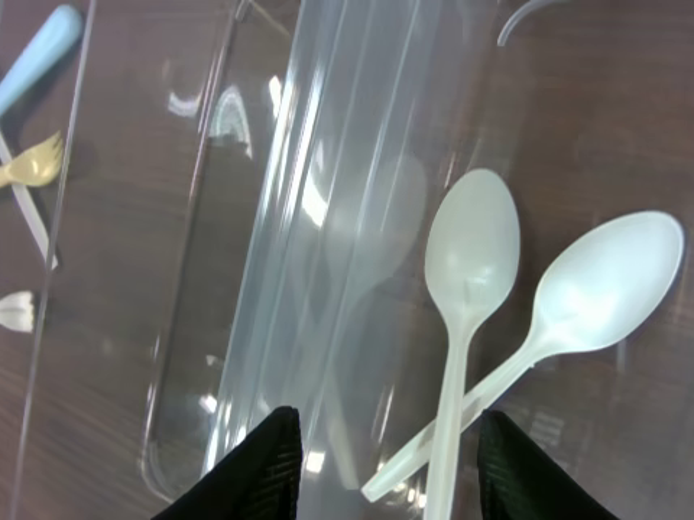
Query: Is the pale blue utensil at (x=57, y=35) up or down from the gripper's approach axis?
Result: Up
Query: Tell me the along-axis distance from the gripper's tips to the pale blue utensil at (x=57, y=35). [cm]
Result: Approximately 22.9 centimetres
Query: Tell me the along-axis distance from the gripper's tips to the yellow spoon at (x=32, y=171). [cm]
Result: Approximately 21.4 centimetres
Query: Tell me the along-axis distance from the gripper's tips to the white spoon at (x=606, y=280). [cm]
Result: Approximately 8.4 centimetres
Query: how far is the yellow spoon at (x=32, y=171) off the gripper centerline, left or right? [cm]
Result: Left: 22.5 centimetres
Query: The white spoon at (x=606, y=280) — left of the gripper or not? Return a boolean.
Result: False
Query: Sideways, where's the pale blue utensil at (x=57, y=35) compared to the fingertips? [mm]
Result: Left: 196 millimetres
